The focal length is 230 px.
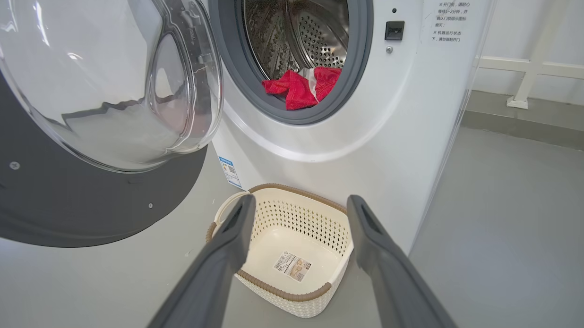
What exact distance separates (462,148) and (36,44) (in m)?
1.122

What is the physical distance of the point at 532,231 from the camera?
564 millimetres

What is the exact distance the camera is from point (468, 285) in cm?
47.8

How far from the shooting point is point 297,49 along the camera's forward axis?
81.8cm

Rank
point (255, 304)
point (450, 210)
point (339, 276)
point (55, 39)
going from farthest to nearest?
1. point (450, 210)
2. point (255, 304)
3. point (339, 276)
4. point (55, 39)

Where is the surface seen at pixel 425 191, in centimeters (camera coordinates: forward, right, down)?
(37.8, 22.0, 4.6)

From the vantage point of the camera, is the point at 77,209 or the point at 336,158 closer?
the point at 77,209

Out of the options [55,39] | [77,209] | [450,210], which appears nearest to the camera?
[55,39]

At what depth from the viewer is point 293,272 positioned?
0.546 metres

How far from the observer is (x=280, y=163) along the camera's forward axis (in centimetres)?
57.3

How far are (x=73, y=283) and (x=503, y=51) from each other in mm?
1723

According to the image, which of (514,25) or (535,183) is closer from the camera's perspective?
(535,183)

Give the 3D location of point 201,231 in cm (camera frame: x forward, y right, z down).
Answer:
(69.6, -27.9, 20.7)

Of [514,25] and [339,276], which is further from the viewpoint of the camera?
[514,25]

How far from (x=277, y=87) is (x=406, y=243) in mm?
446

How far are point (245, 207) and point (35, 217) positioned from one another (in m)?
0.271

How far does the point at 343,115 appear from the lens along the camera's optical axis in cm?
42.4

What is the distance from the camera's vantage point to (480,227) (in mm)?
595

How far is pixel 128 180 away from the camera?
1.043ft

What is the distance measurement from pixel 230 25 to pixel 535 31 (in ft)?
3.775

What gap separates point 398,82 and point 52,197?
0.442 m

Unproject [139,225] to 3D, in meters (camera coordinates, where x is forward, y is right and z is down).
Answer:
(0.339, -0.229, 0.092)

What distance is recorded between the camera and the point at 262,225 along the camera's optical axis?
2.130 ft
